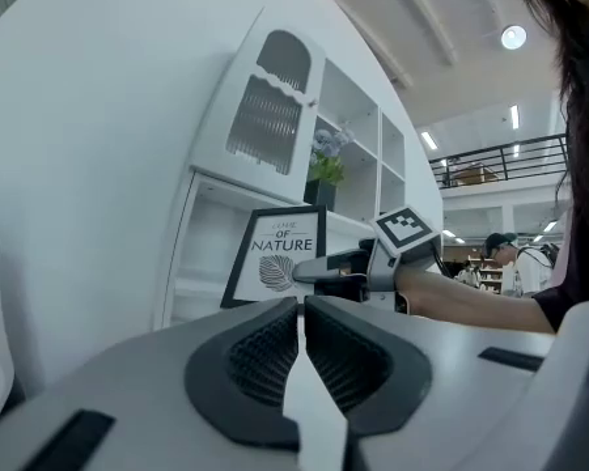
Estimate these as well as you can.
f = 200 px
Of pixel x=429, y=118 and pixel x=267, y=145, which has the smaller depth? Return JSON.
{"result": "pixel x=267, y=145"}
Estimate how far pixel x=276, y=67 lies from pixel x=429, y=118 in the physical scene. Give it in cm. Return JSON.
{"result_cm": 591.4}
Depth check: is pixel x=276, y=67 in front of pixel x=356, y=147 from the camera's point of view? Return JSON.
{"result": true}
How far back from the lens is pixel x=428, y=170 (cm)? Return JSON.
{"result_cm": 200.3}
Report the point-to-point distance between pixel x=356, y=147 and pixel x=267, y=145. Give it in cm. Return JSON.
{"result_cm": 44.9}
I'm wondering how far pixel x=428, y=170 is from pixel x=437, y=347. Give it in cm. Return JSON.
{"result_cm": 261.4}
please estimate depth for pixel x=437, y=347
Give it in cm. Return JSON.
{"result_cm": 5.7}
